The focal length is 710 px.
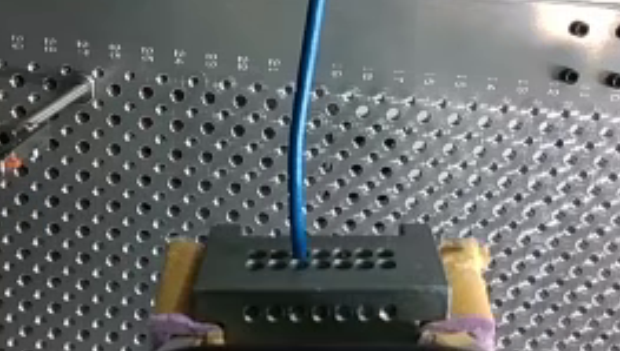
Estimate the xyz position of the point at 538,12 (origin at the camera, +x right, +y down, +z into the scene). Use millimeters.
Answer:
(143, -101, 441)

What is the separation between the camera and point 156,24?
44.3 cm

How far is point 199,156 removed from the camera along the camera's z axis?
0.470 metres

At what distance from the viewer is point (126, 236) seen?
1.594 ft

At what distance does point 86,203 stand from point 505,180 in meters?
0.285

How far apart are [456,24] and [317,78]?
0.308 ft

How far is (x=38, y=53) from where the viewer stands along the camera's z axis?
1.468ft

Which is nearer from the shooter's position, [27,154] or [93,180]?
[27,154]

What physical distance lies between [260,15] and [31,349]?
289 millimetres

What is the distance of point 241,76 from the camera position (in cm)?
45.4

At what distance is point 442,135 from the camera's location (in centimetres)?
46.7

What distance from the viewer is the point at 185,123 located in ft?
1.518

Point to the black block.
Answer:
[319, 300]

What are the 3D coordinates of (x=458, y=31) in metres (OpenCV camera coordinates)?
(0.094, -0.091, 0.445)

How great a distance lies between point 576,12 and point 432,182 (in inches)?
5.50

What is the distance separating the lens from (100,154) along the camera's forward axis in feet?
1.535
